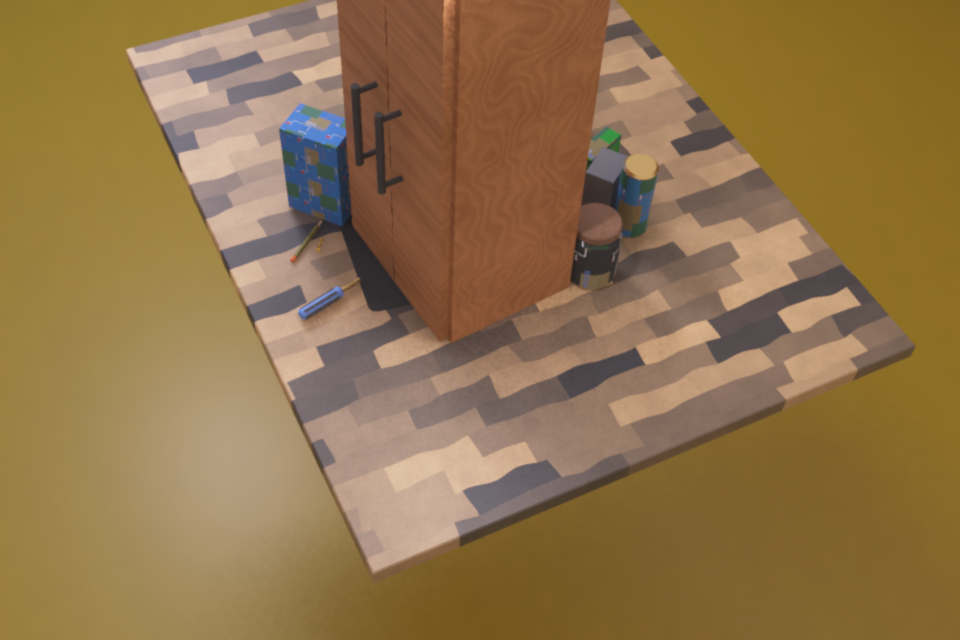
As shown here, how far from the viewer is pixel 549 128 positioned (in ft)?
4.942

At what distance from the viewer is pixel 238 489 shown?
257.9 centimetres

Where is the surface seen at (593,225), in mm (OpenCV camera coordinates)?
(161, -134, 1733)

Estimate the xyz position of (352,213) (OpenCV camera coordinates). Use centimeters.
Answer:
(-19.2, -16.0, 183.8)

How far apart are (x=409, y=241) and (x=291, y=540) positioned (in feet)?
3.454

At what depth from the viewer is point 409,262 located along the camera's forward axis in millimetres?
1703

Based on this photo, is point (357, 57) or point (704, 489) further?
point (704, 489)

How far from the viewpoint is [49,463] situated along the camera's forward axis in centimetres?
260.2

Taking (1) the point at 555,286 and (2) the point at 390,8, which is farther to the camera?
(1) the point at 555,286

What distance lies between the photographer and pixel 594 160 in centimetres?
184.7

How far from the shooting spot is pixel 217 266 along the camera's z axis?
2.954 metres

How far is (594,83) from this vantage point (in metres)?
1.492

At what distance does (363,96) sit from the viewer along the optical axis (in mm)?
1591

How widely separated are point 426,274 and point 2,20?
2.374 m

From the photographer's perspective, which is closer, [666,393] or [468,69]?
[468,69]

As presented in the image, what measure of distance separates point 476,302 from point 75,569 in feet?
4.024

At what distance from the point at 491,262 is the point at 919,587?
1.374 meters

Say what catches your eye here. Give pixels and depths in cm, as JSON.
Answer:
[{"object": "box", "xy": [316, 164], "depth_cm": 178.0}, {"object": "jar", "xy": [596, 246], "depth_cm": 173.1}]
